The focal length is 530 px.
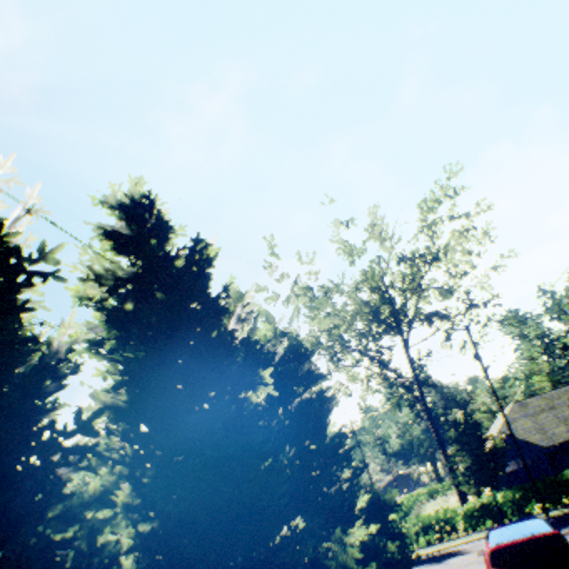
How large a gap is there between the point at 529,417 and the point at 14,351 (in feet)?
159

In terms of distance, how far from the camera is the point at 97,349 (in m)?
9.86

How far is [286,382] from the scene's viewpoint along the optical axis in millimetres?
15261

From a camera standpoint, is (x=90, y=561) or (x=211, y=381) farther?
(x=211, y=381)

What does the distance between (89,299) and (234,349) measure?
3323mm

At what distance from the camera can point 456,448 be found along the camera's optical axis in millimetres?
30372

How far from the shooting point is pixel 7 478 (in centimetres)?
407

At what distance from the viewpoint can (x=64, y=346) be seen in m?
4.89

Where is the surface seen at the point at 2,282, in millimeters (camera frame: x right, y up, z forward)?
(-2742, -1, 5199)

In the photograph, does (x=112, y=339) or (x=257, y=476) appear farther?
(x=112, y=339)

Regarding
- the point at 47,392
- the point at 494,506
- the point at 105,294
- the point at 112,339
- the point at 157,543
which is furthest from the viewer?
the point at 494,506

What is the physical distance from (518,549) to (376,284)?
25.6m

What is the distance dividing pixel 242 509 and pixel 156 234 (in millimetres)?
5894

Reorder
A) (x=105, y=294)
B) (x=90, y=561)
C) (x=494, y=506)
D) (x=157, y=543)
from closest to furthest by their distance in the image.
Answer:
(x=90, y=561) → (x=157, y=543) → (x=105, y=294) → (x=494, y=506)

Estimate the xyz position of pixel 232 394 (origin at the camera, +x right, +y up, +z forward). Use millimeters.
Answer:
(-1025, -2182, 10286)

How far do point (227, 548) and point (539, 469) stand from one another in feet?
129

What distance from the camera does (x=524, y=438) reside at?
43272 mm

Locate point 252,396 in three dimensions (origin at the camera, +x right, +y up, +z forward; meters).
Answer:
(-0.64, -2.23, 10.35)

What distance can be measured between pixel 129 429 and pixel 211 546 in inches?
88.4

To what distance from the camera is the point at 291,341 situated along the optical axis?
21.6 metres

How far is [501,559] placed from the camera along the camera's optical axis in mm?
11273

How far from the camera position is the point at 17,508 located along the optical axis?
4058mm

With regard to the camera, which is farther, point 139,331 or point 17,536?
point 139,331
